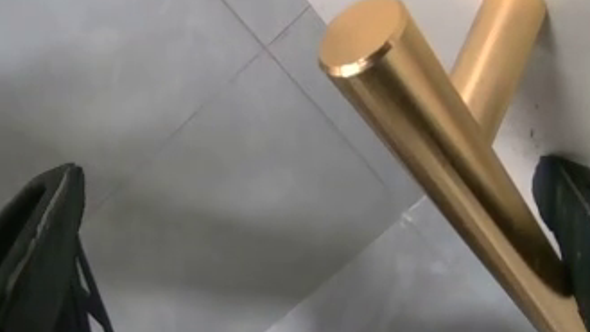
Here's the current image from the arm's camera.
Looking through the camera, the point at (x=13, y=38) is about 600 mm away.
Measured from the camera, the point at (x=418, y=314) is 850 mm away.
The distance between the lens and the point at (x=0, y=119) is 635 mm.
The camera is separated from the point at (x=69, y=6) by 601 mm.
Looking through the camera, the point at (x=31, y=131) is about 655 mm away.
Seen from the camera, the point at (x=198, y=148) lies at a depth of 742 mm.
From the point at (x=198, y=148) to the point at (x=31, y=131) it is 197 mm.
